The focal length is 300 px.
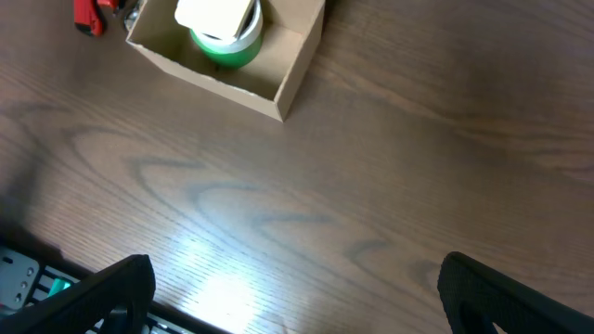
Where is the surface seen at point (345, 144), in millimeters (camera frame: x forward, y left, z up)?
(425, -72, 30)

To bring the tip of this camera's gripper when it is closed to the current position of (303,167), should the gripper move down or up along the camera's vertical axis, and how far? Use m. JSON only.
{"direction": "up", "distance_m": 0.032}

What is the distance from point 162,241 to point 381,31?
43.6cm

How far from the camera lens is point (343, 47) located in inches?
17.10

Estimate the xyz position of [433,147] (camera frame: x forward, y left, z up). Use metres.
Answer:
(0.420, -0.195, 0.025)

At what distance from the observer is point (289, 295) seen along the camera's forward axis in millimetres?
414

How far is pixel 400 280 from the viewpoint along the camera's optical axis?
0.410 meters

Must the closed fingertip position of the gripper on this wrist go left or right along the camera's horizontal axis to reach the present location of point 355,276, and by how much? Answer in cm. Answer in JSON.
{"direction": "right", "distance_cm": 8.5}

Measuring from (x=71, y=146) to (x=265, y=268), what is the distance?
13.28 inches

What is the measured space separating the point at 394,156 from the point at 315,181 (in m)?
0.117

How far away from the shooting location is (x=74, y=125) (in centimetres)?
44.1

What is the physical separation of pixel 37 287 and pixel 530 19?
2.554 feet

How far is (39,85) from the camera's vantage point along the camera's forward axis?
0.448 meters

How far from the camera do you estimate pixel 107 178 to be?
0.434 metres

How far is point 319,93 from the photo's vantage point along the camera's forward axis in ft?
1.415

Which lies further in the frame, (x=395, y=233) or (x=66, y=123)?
(x=66, y=123)

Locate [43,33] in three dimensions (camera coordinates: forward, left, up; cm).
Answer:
(45.3, 38.1, 20.0)

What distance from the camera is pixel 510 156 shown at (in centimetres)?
41.5

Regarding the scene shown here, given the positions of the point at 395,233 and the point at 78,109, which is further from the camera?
the point at 78,109

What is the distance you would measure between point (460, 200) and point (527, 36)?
25.5cm

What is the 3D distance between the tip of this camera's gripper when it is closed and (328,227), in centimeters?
33.1

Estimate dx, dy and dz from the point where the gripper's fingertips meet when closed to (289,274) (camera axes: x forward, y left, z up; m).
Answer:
(0.321, 0.007, -0.115)

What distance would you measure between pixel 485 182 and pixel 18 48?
0.714 meters

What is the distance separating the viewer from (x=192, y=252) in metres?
0.423
